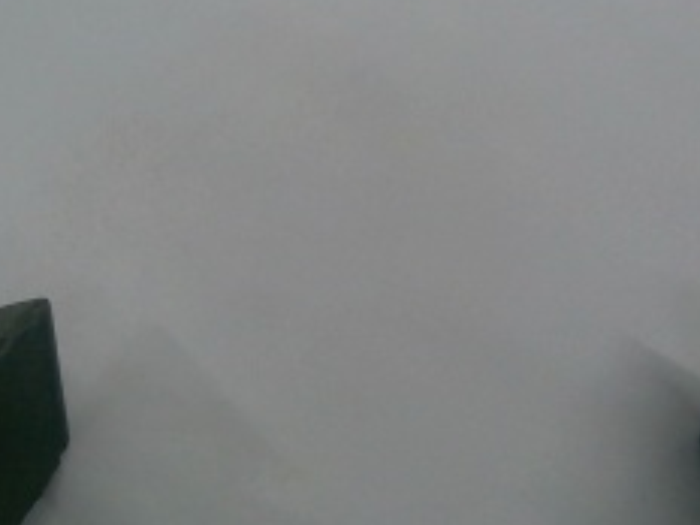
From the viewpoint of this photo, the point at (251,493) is 0.091 metres away.
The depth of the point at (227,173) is 0.116 metres.
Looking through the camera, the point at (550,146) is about 0.122 metres away.
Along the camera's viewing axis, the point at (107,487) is 0.090 metres out.
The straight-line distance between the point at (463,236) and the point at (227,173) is 0.043 metres.
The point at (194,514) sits 0.089 metres from the camera.
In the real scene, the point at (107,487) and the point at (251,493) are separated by 0.021 metres, point to point.
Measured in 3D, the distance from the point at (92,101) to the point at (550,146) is 0.086 metres.
